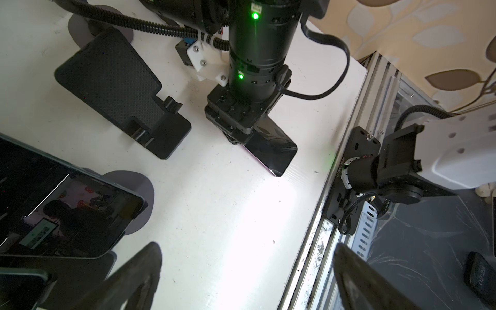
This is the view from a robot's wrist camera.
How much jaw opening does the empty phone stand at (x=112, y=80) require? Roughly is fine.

Something like 7 centimeters.

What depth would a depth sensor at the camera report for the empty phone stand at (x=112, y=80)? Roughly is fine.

Looks like 17 centimeters.

